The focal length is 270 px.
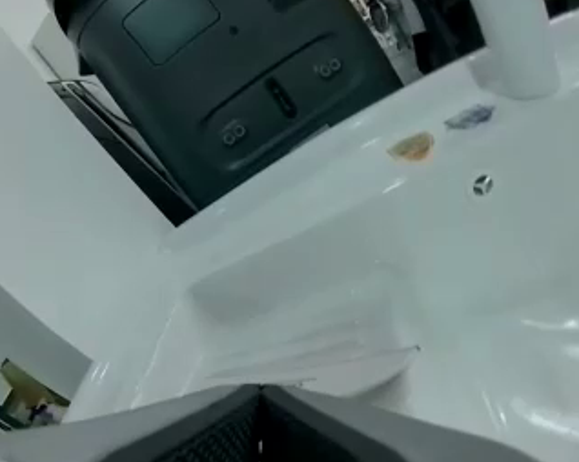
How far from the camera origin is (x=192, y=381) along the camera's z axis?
214mm

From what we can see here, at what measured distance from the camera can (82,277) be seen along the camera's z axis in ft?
0.764

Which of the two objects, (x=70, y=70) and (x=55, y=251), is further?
(x=70, y=70)

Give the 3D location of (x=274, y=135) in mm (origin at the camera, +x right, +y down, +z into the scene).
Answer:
(-29, -192, 539)

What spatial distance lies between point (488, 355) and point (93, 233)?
1.252ft

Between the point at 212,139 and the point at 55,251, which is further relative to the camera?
the point at 212,139

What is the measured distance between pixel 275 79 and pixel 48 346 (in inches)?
21.53

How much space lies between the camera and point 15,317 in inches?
6.98

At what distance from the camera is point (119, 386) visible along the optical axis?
18.0cm

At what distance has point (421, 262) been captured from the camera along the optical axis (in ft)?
0.680

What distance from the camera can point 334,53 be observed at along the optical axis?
0.502 meters

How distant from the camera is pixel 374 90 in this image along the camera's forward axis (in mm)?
552

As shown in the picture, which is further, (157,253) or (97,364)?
(157,253)

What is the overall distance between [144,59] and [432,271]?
57.0 centimetres

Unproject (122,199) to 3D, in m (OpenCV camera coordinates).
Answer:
(-0.222, -0.045, 0.329)

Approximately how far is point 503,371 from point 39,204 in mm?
418

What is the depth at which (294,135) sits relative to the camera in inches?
21.53
